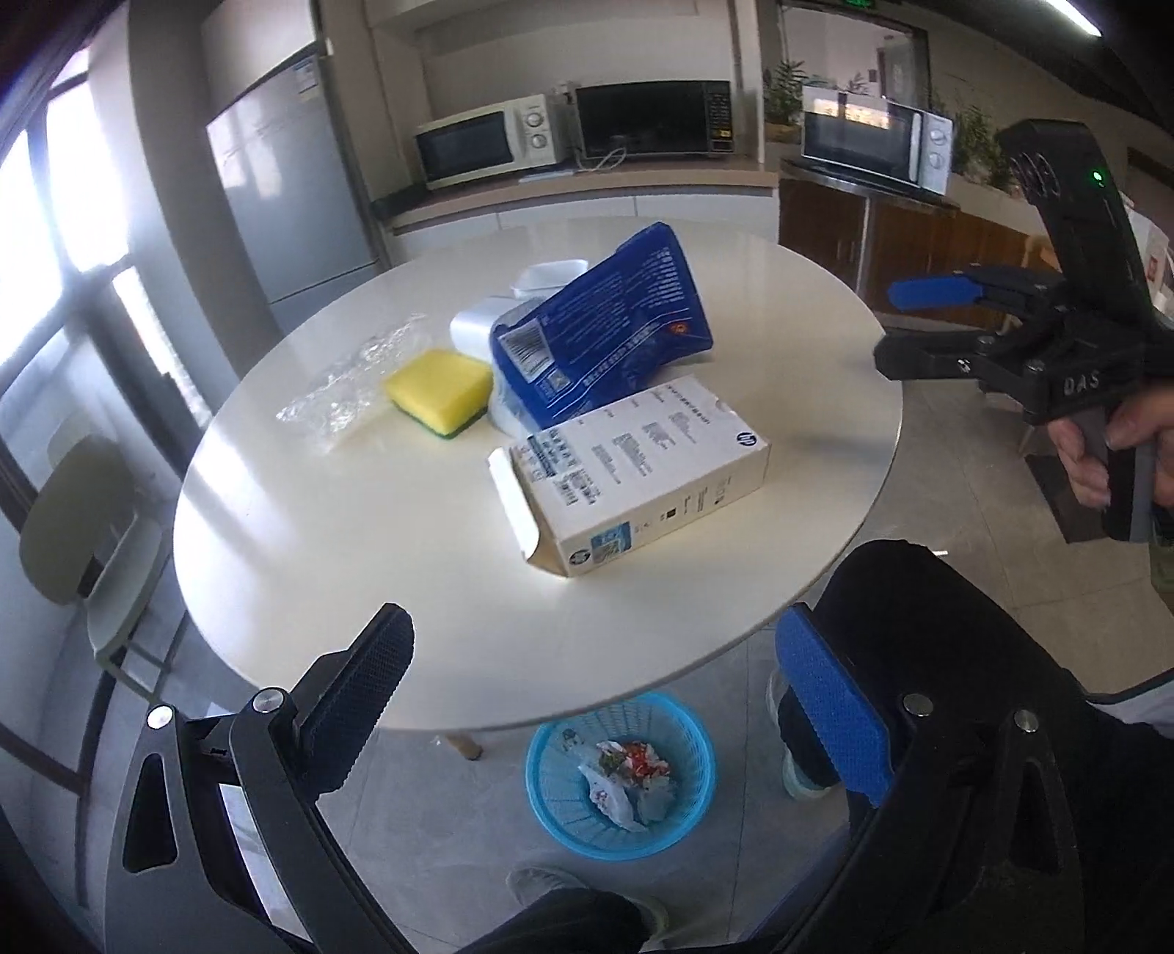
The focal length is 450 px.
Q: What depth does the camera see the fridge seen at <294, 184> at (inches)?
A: The camera is 35 in from the fridge seen at <294, 184>.
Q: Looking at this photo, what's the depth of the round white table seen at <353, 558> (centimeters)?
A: That's 23 cm.
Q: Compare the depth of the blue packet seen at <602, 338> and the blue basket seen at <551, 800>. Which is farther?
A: The blue basket is farther.
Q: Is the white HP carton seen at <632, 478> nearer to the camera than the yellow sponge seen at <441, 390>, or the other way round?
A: That's the white HP carton.
